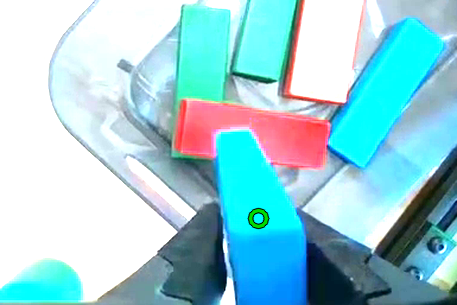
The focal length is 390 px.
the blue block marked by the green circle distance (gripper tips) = 3 centimeters.
